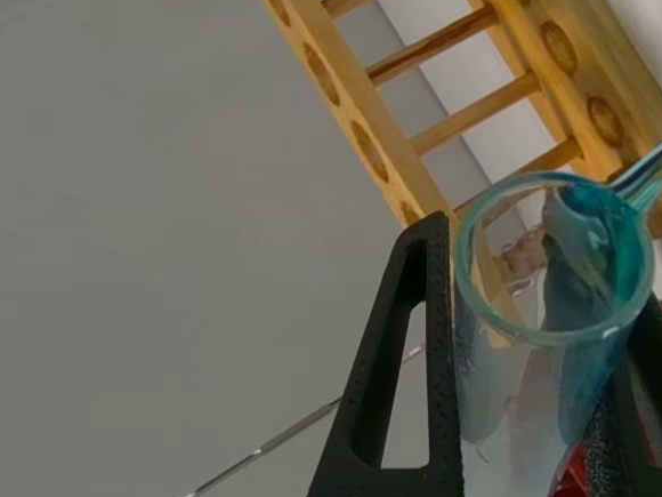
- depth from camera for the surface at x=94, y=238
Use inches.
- 17.5 in
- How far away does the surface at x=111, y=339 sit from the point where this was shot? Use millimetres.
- 439 mm
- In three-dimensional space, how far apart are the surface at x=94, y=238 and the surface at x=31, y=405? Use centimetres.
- 9.9 cm
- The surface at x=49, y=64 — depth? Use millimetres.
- 451 mm
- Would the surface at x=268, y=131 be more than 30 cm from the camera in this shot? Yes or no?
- Yes
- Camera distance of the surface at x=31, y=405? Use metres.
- 0.438 m
